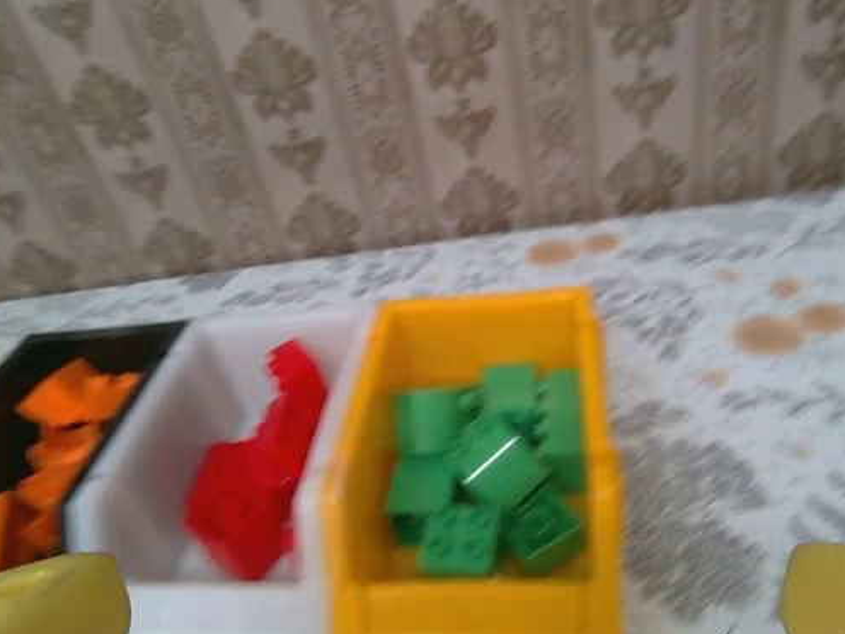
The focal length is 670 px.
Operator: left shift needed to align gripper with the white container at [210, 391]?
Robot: yes
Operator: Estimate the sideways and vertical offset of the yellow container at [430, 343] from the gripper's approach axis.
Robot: left by 0.9 centimeters; down by 10.1 centimeters
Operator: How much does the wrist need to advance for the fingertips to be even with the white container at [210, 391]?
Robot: 27.8 centimeters
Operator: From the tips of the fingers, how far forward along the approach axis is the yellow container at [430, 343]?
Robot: 27.7 centimeters
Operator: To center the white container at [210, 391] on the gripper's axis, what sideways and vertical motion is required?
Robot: left by 14.2 centimeters; down by 13.3 centimeters
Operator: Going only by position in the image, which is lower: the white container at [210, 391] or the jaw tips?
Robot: the jaw tips
